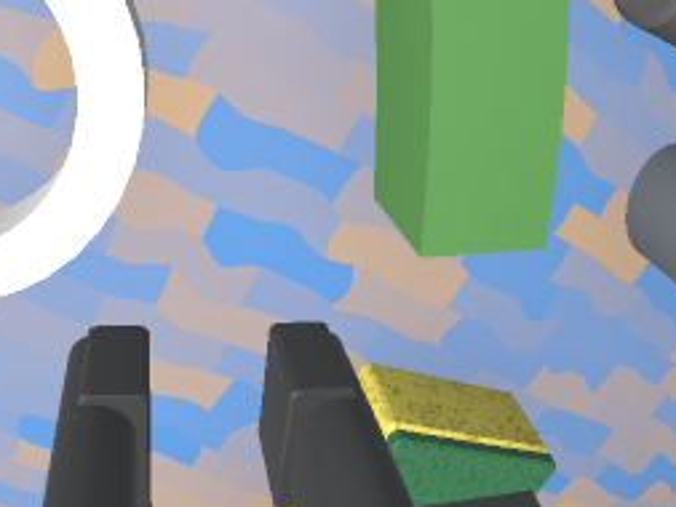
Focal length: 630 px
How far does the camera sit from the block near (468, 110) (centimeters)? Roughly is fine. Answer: The block near (468, 110) appears at a camera distance of 13cm.
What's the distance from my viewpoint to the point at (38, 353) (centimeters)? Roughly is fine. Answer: The point at (38, 353) sits 17cm from the camera.
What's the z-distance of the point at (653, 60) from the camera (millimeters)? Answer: From the viewpoint of this photo, the point at (653, 60) is 179mm away.
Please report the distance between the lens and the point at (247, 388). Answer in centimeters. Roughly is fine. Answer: The point at (247, 388) sits 19cm from the camera.
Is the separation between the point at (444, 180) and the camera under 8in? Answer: Yes
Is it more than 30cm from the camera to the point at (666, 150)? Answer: No
